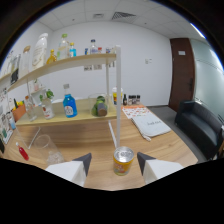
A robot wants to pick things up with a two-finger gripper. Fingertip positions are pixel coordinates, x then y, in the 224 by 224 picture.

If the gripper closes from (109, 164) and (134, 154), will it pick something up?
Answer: Yes

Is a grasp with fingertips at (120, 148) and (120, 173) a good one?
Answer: Yes

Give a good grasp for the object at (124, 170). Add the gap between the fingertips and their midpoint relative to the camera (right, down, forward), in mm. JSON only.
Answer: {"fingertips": [[109, 158], [136, 160]], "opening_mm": 75, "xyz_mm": [31, 130, 215]}

